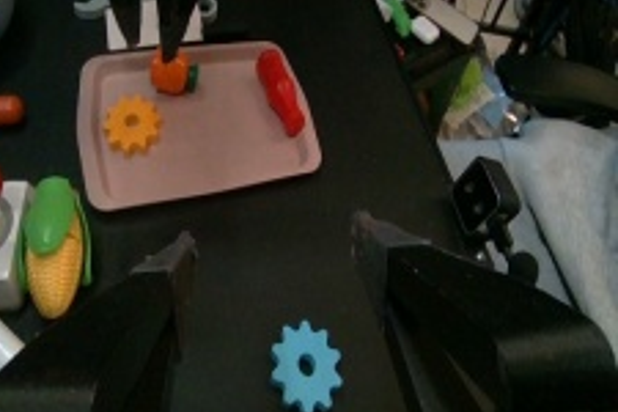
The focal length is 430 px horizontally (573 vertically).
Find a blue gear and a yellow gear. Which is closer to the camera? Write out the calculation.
Blue gear: at (306, 374), depth ≈ 32.5 cm
Yellow gear: at (130, 124), depth ≈ 42.7 cm
Depths: 32.5 < 42.7
Closer to the camera: blue gear
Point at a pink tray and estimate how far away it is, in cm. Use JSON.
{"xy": [223, 135], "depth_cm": 43.6}
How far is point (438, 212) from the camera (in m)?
0.431
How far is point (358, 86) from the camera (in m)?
0.511
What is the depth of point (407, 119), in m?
0.494
